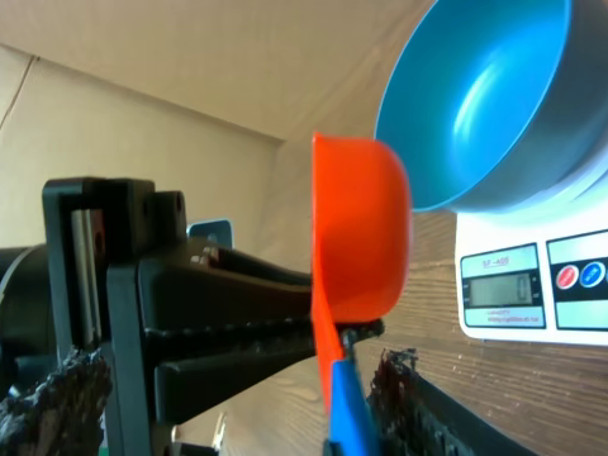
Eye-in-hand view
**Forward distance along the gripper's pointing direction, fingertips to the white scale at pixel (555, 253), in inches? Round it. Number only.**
6

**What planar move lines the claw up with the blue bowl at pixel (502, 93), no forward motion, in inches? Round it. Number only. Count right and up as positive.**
[8, 1]

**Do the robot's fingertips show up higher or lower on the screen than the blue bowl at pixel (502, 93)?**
lower

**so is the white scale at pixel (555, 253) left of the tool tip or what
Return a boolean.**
false

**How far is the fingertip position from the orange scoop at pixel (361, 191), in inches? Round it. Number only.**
2

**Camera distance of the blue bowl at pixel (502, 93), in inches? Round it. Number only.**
12

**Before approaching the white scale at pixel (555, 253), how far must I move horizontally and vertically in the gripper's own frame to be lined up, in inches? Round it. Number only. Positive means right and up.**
[8, -2]

